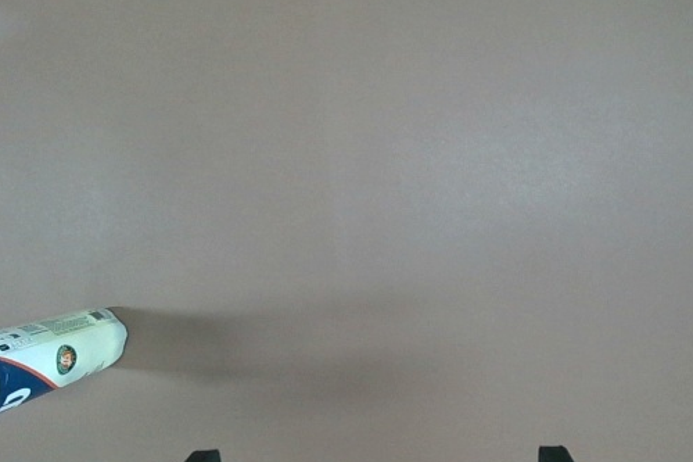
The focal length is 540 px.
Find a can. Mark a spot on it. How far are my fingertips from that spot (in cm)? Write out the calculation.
Where the fingertips would meet: pixel (381, 457), depth ≈ 16.4 cm
Can: pixel (22, 362), depth ≈ 44.2 cm
Forward = object depth − fingertip depth = 44.2 − 16.4 = 27.8 cm
Right of the fingertips ≈ -31.7 cm
Down from the fingertips ≈ 2.4 cm
Total distance = √(forward² + right² + down²) = √(27.8² + (-31.7)² + 2.4²) = 42.2 cm
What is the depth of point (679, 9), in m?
0.592
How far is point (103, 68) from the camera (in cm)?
61.4
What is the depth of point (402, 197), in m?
0.617
